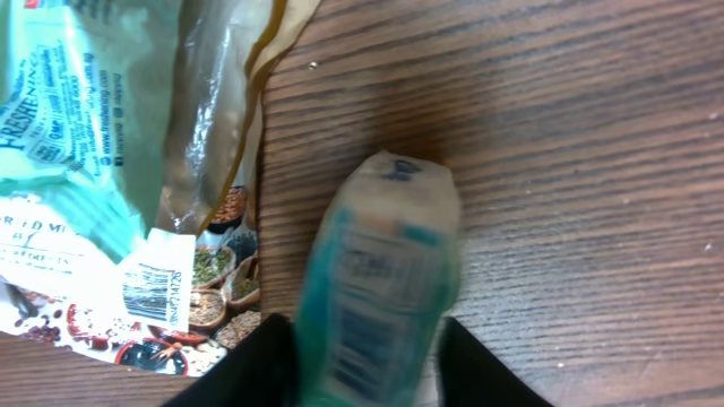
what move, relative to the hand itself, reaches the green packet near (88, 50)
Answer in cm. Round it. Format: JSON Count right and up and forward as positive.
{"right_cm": -5, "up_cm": 7, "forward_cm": 0}
